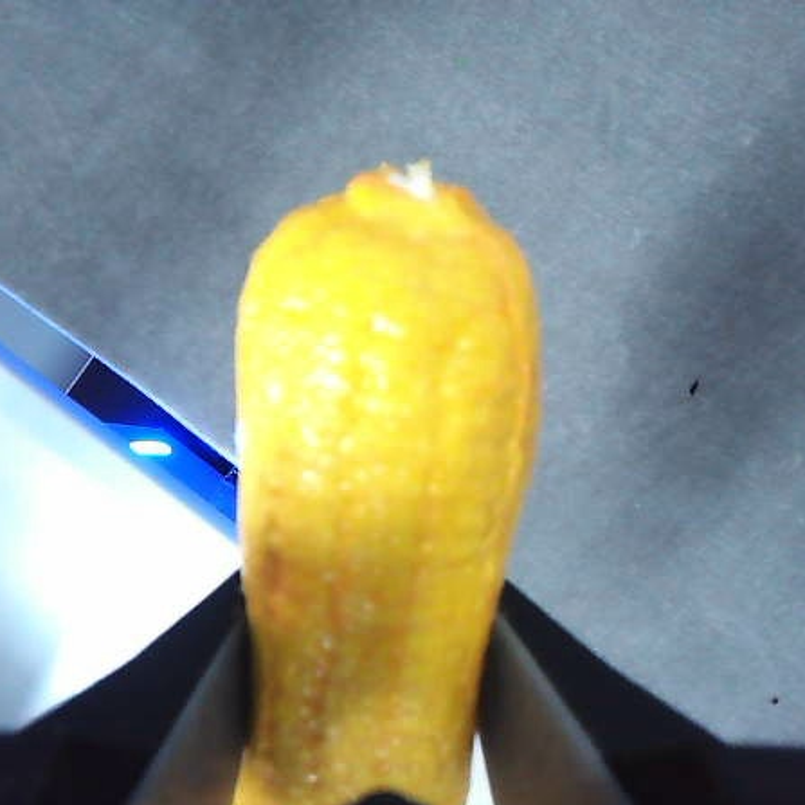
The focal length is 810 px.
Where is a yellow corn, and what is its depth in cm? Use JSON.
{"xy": [379, 542], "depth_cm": 9.6}
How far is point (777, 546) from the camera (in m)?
0.317
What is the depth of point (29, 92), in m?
0.338
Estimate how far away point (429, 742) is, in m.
0.105
